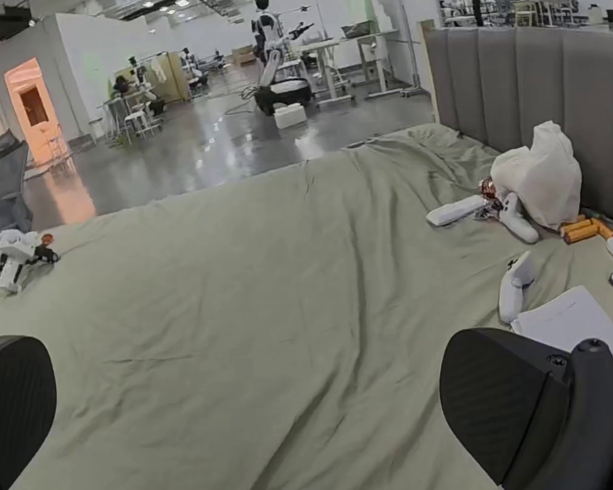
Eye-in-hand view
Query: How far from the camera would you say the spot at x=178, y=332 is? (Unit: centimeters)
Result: 63.0 cm
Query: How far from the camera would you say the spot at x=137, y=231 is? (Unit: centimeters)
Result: 104.0 cm
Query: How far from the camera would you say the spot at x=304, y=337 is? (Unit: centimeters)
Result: 57.4 cm
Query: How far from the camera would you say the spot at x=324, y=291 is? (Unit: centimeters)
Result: 65.4 cm
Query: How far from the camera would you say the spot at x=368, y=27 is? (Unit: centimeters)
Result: 327.6 cm
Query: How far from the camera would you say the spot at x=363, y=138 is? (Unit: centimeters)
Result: 268.3 cm
